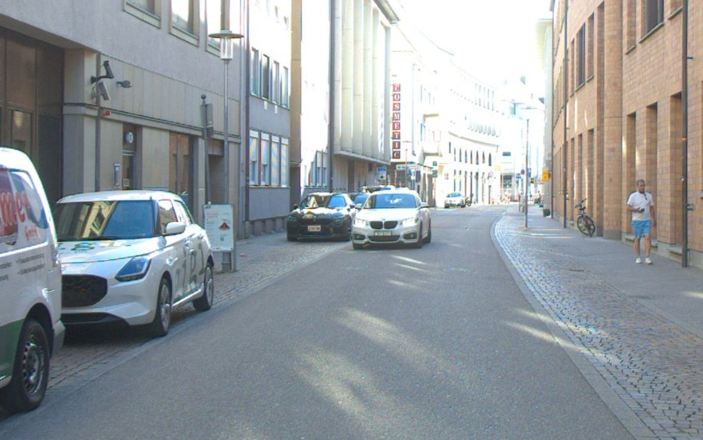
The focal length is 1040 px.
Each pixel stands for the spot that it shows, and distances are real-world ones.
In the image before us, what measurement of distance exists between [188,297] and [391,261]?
936cm

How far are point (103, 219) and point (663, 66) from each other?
15521 millimetres

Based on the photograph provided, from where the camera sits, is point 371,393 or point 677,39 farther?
point 677,39

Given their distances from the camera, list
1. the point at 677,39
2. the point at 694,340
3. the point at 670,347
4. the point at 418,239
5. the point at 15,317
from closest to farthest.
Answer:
the point at 15,317 < the point at 670,347 < the point at 694,340 < the point at 677,39 < the point at 418,239

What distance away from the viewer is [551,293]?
50.4 feet

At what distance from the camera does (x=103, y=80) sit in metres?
19.7

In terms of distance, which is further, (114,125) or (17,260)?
(114,125)

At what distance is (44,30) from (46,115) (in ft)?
7.59

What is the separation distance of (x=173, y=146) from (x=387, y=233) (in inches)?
220

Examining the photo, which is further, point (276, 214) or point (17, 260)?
point (276, 214)

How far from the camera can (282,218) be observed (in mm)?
36755

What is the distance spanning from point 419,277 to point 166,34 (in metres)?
9.66

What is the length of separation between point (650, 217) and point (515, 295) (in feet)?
27.9

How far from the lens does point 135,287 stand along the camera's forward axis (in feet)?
34.4

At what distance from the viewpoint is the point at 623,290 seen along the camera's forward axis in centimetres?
1631

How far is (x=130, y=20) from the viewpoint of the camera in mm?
21471

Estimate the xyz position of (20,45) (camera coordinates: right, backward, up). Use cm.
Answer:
(-541, -1722, 272)

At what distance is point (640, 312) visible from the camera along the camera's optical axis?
13.1 m

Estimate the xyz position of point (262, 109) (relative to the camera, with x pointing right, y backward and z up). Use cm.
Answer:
(-285, -3333, 337)

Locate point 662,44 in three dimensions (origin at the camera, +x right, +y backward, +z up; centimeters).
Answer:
(721, -2382, 386)

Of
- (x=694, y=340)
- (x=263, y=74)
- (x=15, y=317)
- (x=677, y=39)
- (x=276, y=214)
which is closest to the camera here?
(x=15, y=317)

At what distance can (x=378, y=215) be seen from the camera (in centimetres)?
2626

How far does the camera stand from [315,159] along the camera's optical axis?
1713 inches
